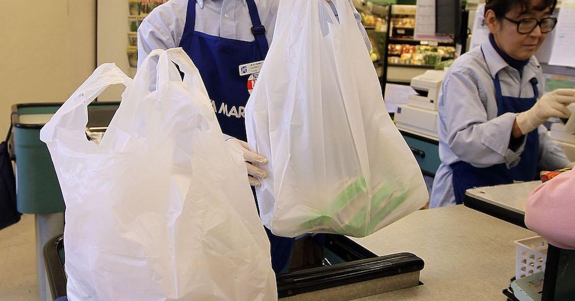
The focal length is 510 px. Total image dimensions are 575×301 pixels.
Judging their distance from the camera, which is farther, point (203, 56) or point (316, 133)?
point (203, 56)

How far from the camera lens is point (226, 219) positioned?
2.10 ft

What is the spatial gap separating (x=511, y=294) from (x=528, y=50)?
1166 millimetres

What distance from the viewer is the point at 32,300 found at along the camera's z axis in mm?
2694

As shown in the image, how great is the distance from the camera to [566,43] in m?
2.78

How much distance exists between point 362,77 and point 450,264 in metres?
0.53

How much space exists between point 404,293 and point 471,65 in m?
1.13

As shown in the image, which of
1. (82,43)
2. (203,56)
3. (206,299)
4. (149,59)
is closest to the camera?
(206,299)

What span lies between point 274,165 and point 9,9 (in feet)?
11.4

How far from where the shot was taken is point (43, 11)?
152 inches

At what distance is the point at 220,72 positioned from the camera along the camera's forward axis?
1366 mm

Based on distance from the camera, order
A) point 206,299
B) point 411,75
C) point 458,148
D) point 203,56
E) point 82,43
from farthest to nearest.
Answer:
1. point 411,75
2. point 82,43
3. point 458,148
4. point 203,56
5. point 206,299

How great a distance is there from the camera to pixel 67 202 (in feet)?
2.24

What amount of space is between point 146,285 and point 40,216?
175 cm

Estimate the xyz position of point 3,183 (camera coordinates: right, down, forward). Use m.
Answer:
(-1.26, 0.15, 2.28)

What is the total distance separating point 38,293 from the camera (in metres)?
2.75

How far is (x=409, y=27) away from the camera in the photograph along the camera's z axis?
9.98 meters

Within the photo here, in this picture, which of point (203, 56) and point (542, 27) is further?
point (542, 27)

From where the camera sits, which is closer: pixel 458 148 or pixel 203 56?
pixel 203 56

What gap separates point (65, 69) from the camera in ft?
13.5

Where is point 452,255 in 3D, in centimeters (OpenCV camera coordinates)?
(42, 26, 129)

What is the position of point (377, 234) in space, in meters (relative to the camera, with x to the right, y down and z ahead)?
(0.25, 0.23, 1.42)

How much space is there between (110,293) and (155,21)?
90 cm
